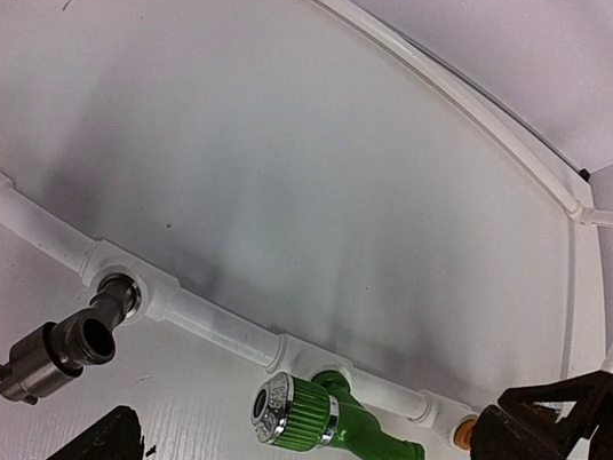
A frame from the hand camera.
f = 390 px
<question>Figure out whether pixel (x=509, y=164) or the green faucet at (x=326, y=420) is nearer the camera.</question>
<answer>green faucet at (x=326, y=420)</answer>
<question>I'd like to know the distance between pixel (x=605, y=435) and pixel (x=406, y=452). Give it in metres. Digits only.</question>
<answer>0.137</answer>
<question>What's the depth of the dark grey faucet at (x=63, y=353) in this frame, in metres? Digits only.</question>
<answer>0.128</answer>
